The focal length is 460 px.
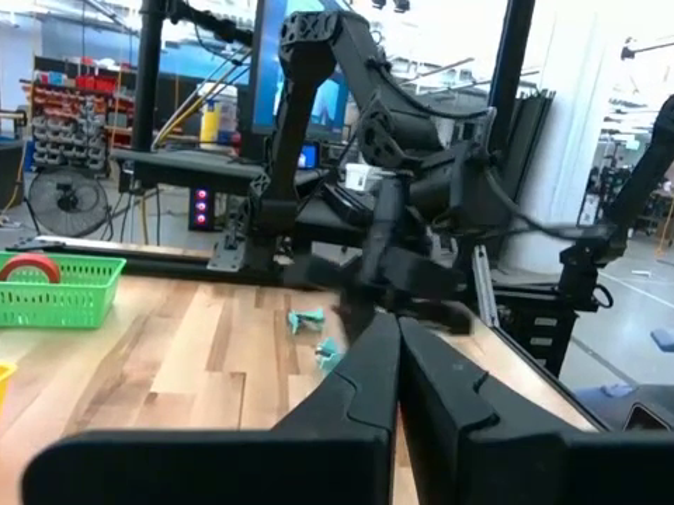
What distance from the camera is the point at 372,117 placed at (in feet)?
1.453

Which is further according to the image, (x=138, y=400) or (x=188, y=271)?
(x=188, y=271)

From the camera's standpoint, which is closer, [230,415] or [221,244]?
[230,415]

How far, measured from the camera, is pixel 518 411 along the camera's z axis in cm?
6.1

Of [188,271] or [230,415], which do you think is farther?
[188,271]

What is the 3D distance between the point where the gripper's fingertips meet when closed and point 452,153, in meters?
0.318

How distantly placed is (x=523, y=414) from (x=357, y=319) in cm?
35.7

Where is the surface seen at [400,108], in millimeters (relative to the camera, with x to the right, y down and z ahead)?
(62, -138, 435)

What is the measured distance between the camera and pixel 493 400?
2.54 inches

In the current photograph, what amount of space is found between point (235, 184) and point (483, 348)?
0.647 metres

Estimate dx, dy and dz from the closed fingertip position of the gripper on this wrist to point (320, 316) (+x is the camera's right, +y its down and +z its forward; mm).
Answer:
(-36, 68, 523)

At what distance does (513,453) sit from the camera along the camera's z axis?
0.044 m

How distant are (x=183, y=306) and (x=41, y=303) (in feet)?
0.522

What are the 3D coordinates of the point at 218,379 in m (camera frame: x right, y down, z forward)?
(-0.116, 0.125, 0.450)

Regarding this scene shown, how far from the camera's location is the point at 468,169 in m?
0.388

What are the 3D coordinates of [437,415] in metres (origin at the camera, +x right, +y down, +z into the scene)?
(0.016, 0.025, 0.069)

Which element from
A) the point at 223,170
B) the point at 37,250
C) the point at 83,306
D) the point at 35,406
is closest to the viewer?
the point at 35,406

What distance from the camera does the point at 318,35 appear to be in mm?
551

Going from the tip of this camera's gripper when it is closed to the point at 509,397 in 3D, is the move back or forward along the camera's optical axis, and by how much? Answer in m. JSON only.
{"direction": "back", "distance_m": 0.043}

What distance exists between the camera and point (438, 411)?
0.068 m

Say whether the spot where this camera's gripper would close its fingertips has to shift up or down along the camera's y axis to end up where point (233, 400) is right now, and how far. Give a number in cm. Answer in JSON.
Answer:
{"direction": "down", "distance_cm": 11.6}

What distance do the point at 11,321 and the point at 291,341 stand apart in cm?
30.5

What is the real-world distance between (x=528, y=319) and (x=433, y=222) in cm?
52.2

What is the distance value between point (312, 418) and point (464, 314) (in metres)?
0.722

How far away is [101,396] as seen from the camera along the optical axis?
1.311ft

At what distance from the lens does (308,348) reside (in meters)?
0.546

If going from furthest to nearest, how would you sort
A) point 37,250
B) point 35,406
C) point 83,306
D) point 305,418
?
point 37,250 > point 83,306 > point 35,406 > point 305,418
